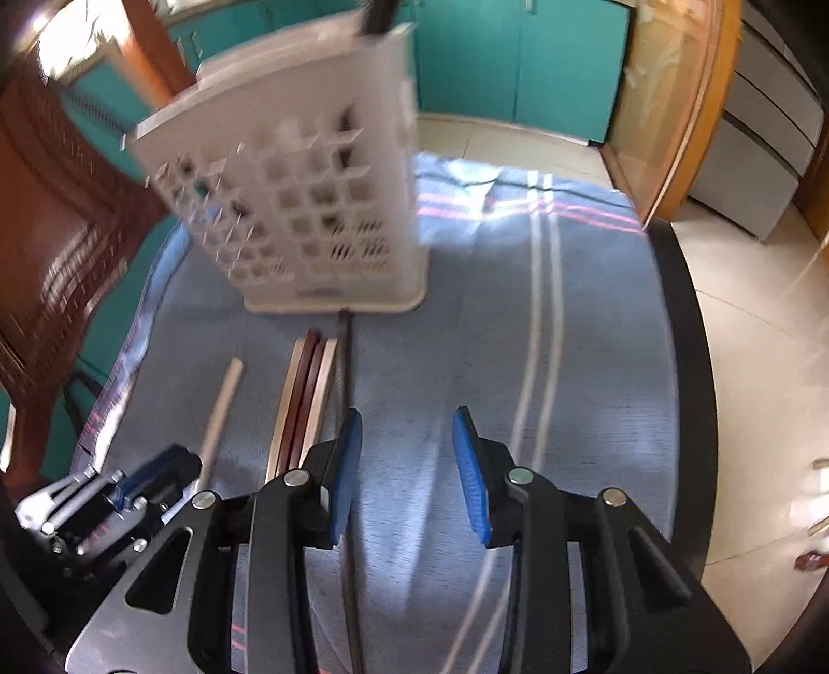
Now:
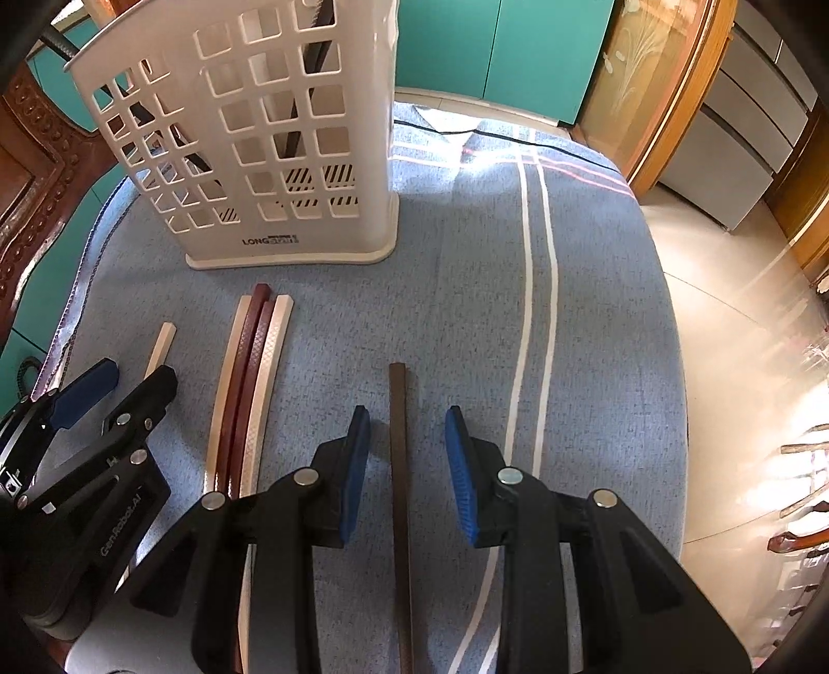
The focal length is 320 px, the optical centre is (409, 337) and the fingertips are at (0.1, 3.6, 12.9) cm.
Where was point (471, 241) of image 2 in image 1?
[488, 290]
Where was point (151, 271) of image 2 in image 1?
[212, 311]
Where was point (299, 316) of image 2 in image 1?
[344, 357]
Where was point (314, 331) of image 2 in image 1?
[356, 369]
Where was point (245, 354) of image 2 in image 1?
[300, 388]
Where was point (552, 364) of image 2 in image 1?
[553, 397]
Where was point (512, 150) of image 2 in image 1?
[528, 198]
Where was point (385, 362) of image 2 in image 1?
[414, 395]
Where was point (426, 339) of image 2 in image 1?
[448, 377]
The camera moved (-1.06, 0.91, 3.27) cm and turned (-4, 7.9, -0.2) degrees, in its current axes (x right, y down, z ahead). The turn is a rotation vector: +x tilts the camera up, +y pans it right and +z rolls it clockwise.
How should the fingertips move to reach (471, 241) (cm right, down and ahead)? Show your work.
Same point in image 1: (488, 290)
Lens distortion: small
Corrected for the turn = (488, 290) rotated by (4, -7.9, 0.2) degrees = (443, 268)
Shift in x = 443 − 471 = -28 px
Pixels from centre = 443 − 409 = 34 px
Depth = (focal length × move right − pixels from centre × move ahead) / shift = (320 × (-1.06) − 34 × 3.27) / (-28) = (-339.2 − 111.18) / (-28) = -450.38 / (-28) = 16.1 cm
Right of the camera ≈ 3.3 cm
Down from the camera ≈ -5.0 cm
Offset = (right, down, depth) − fingertips = (3.3, -5.0, 16.1) − (0.1, 3.6, 12.9) = (3.2, -8.6, 3.2) cm
Between the fingers? no
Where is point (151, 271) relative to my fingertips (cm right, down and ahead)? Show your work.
Same point in image 1: (212, 311)
Lens distortion: too large to triangulate
Depth by eye ≈ 15.6 cm
Right of the camera ≈ -17.1 cm
Down from the camera ≈ -4.3 cm
Offset = (right, down, depth) − fingertips = (-17.1, -4.3, 15.6) − (0.1, 3.6, 12.9) = (-17.2, -7.9, 2.7) cm
Between the fingers? no
